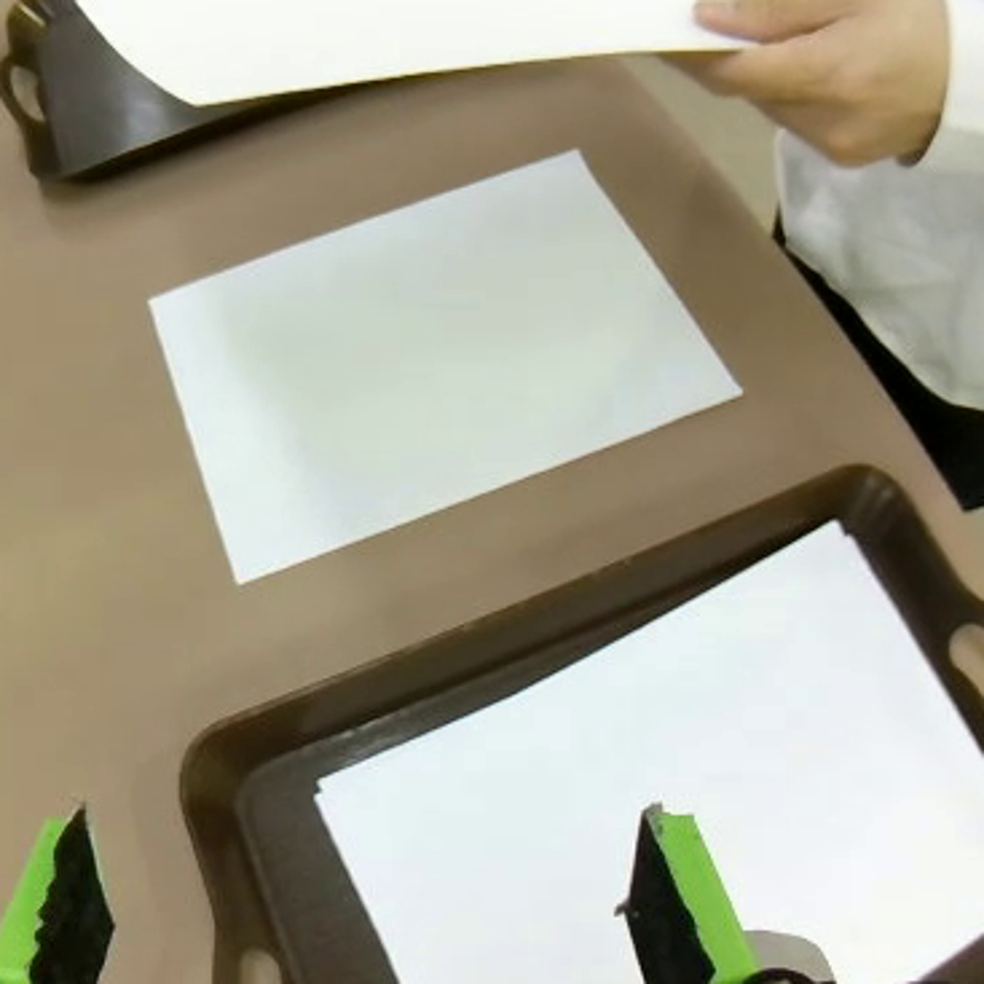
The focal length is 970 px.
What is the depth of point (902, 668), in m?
0.427
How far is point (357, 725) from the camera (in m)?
0.452
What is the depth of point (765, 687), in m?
0.434
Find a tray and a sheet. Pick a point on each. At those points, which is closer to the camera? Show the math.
Tray: at (282, 896), depth ~ 42.3 cm
Sheet: at (376, 374), depth ~ 54.3 cm
Comparison: 42.3 < 54.3
Answer: tray
